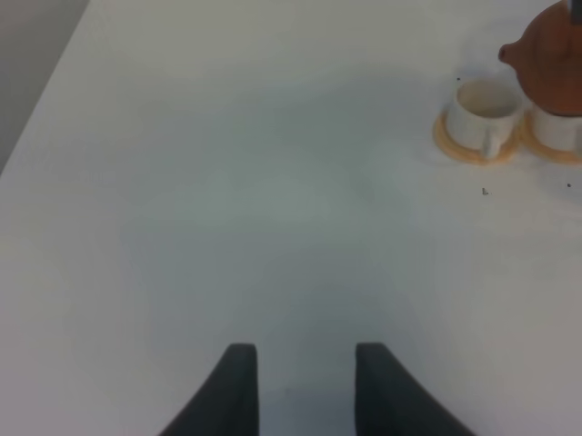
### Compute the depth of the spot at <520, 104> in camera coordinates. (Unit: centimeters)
39.3 cm

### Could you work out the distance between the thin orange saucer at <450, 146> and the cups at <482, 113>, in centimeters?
3.6 cm

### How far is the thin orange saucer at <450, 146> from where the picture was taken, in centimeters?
40.9 cm

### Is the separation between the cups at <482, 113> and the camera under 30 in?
Yes

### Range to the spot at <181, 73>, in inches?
18.7 in

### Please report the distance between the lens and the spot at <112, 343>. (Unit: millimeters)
339 mm

